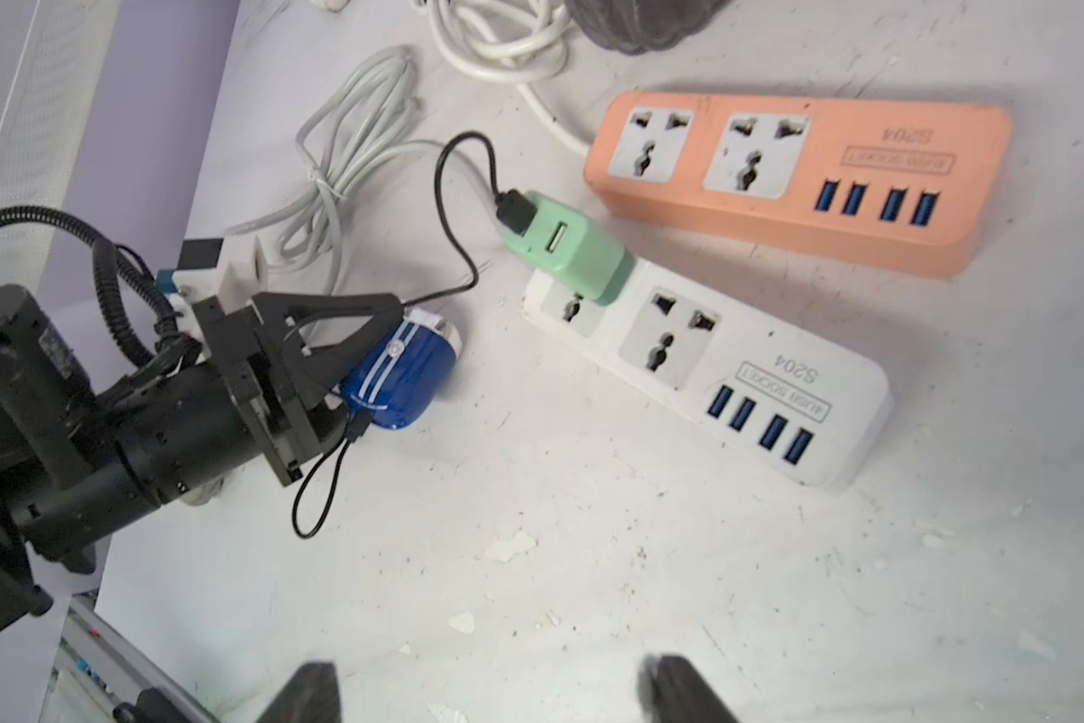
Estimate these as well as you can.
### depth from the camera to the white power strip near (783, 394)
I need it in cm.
21.4 centimetres

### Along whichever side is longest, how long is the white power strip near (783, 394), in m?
0.161 metres

